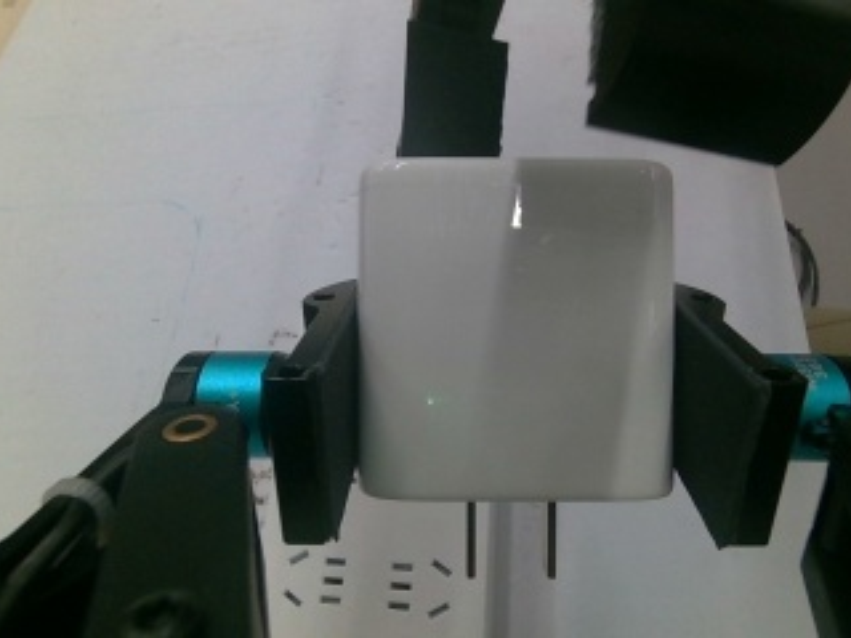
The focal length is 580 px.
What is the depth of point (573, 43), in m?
0.337
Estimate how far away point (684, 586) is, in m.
0.217
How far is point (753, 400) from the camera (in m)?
0.062
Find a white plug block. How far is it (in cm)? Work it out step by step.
Location: (514, 312)
Endpoints: (360, 329), (671, 329)
Size in pixels = 671 - 360 = 311 px
Real size ≈ 4.1 cm
Depth = focal length × real size / size in pixels = 580 × 4.1 / 311 = 7.6 cm
